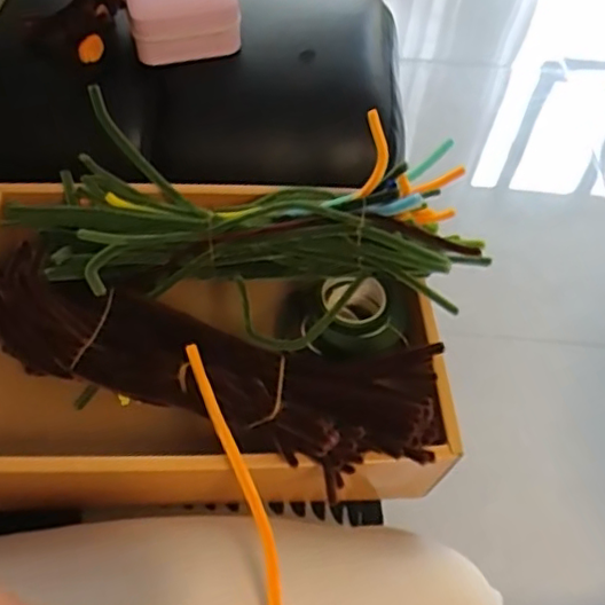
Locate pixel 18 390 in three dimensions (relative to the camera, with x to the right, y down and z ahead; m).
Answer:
(-0.211, 0.065, 0.494)

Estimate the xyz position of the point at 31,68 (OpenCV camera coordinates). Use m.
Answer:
(-0.262, -0.226, 0.627)

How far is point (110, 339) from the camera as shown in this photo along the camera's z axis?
0.47 m

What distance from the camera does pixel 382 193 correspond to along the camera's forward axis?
0.47m

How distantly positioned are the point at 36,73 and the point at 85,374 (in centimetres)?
33.8

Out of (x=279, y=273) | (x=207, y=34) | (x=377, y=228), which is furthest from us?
(x=207, y=34)

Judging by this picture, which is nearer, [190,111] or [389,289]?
[389,289]

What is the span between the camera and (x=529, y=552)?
0.90 m

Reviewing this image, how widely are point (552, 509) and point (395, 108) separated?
608 mm

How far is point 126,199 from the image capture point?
51.7 centimetres

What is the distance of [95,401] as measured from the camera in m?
0.49

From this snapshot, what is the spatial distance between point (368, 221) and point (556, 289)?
0.78 m

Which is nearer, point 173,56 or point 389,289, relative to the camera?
point 389,289

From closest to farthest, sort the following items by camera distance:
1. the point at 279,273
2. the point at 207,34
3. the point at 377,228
the point at 377,228 < the point at 279,273 < the point at 207,34

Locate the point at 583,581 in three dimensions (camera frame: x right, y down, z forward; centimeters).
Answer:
(35.4, 35.1, 87.8)

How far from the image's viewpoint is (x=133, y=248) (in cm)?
49.0

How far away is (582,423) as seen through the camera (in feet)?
3.25

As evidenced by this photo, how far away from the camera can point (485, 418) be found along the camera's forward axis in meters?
0.98

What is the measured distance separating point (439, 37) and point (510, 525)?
2.25 m

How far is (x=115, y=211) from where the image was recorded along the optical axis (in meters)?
0.51

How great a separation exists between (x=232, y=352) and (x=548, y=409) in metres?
0.68

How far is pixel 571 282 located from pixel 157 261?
869 millimetres

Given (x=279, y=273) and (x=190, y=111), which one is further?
(x=190, y=111)
